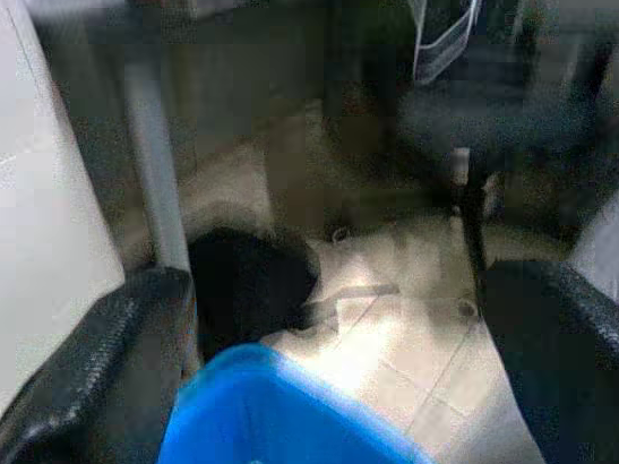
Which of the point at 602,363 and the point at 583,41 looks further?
the point at 583,41

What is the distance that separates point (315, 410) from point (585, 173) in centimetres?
81.4

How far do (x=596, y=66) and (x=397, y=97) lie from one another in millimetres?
368

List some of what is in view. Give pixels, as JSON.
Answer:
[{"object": "bin", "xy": [282, 446]}]

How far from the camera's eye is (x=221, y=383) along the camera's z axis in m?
0.520

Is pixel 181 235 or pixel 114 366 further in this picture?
pixel 181 235

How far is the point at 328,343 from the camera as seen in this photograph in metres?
0.900

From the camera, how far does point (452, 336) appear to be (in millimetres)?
920

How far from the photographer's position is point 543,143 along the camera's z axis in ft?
2.924

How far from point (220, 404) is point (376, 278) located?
21.63 inches

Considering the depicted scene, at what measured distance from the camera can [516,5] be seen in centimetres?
93.4

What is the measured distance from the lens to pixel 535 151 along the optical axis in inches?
37.67

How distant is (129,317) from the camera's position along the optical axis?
70 mm

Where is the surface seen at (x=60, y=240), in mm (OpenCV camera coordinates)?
(-233, 8, 430)

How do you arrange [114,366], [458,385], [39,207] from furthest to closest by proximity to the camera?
[458,385]
[39,207]
[114,366]

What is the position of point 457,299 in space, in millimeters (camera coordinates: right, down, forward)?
(318, 145, 986)

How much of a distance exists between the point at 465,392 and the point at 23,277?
733 mm

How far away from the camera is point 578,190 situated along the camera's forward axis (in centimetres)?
100.8
